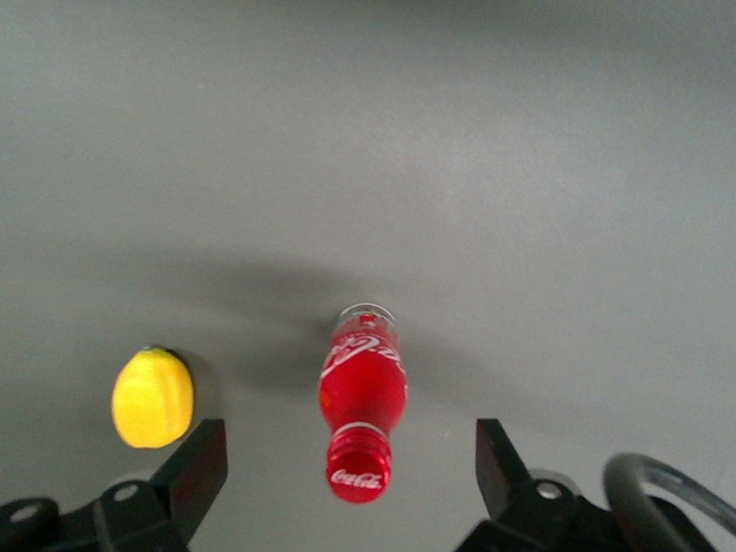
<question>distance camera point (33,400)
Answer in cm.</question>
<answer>~35.7 centimetres</answer>
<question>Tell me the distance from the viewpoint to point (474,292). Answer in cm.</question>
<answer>~34.2 centimetres</answer>
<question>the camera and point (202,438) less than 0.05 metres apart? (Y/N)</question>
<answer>N</answer>
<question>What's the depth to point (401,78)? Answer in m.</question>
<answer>~0.311 metres</answer>
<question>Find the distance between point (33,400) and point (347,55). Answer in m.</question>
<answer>~0.367 metres</answer>
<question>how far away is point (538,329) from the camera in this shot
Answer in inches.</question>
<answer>~13.7 inches</answer>
